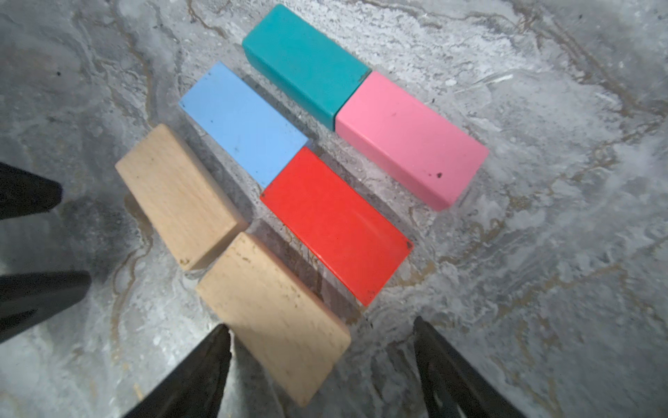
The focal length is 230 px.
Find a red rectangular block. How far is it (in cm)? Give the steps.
Pixel: (358, 244)
Endpoints: (279, 174), (390, 276)
Apparent size = sqrt((390 - 279)^2 + (276 - 174)^2) = 151 px
True size: about 5.9 cm
Distance = focal length * true size / apparent size = 230 * 5.9 / 151 = 9.0 cm
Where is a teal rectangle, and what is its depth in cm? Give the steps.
Pixel: (311, 68)
Endpoints: (255, 27), (349, 98)
Apparent size = sqrt((349 - 255)^2 + (98 - 27)^2) = 118 px
True size: about 5.7 cm
Distance = focal length * true size / apparent size = 230 * 5.7 / 118 = 11.1 cm
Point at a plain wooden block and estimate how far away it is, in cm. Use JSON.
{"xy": [196, 218], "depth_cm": 9.7}
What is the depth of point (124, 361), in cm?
10.0
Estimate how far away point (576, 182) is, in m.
0.11
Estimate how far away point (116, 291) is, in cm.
10.6
